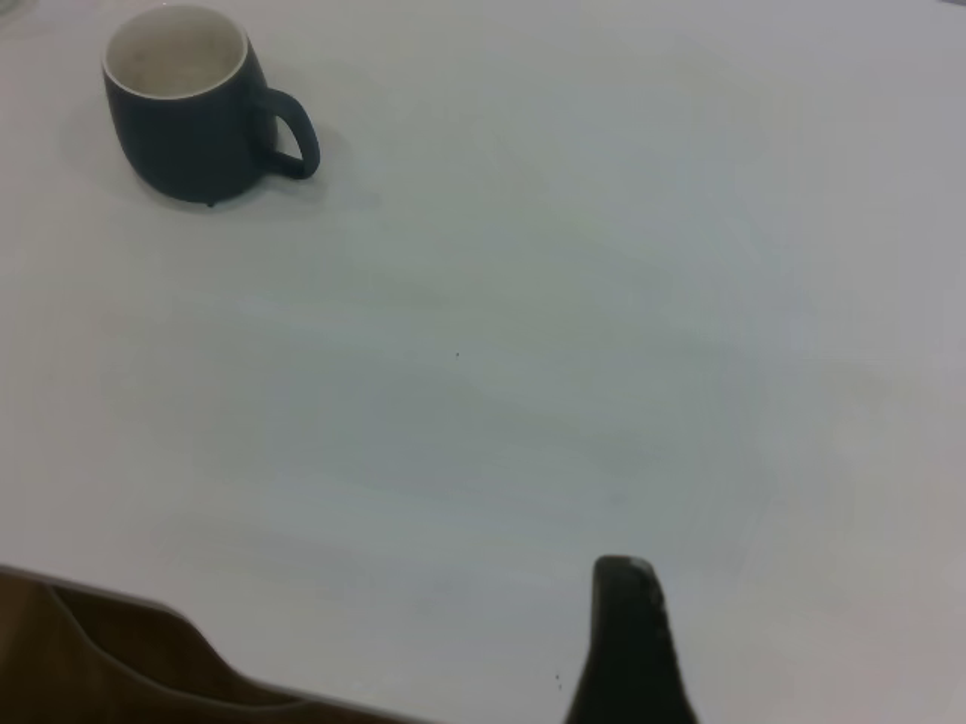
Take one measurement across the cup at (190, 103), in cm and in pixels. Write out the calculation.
Actual size ≈ 8.9 cm
Endpoints: (116, 124), (265, 83)
Size in pixels = sqrt((265 - 116)^2 + (124 - 83)^2) = 155 px
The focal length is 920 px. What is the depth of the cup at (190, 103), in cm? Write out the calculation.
Distance from the camera = focal length * actual size / size in pixels = 920 * 8.9 / 155 = 52.8 cm
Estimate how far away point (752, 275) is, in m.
0.563
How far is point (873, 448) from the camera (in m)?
0.506
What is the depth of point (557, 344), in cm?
53.6
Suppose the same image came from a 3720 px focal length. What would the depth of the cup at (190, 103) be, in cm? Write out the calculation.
Distance from the camera = focal length * actual size / size in pixels = 3720 * 8.9 / 155 = 213.6 cm
